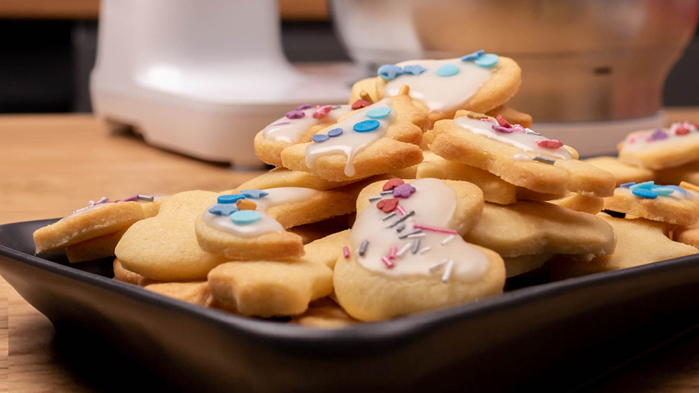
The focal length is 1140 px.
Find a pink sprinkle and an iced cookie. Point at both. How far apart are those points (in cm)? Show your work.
Pink sprinkle: at (434, 229), depth ≈ 37.6 cm
Iced cookie: at (519, 156), depth ≈ 40.9 cm
Difference in the image plane ≈ 4.1 cm
Depth difference = 40.9 − 37.6 = 3.3 cm
Distance = √(difference in the image plane² + depth difference²) = √(4.1² + 3.3²) = 5.3 cm
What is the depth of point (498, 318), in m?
0.339
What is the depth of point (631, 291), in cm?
37.8
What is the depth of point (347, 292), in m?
0.363
